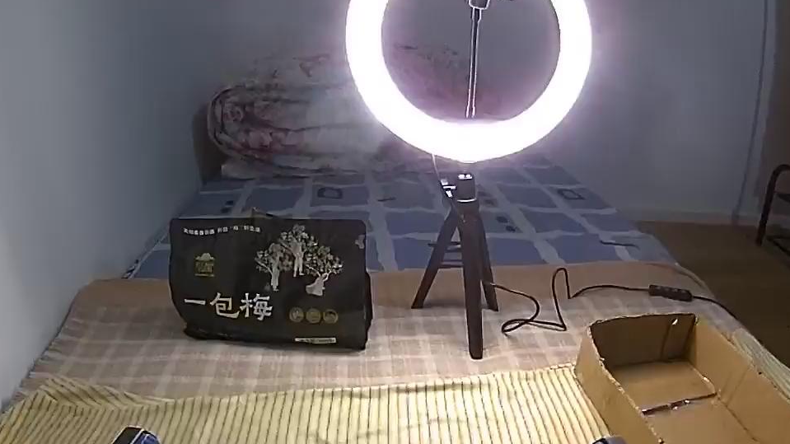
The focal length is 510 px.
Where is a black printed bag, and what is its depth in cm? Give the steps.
Position in the image: (262, 279)
Edges: (268, 342), (273, 217)
Span in pixels = sqrt((273 - 268)**2 + (342 - 217)**2) = 125 px
Physical span ~ 14.4 cm
Depth = focal length * physical span / span in pixels = 510 * 14.4 / 125 = 58.8 cm
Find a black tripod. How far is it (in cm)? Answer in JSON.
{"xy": [463, 223], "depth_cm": 55.9}
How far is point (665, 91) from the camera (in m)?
1.649
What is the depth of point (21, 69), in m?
0.481
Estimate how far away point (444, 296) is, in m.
0.690
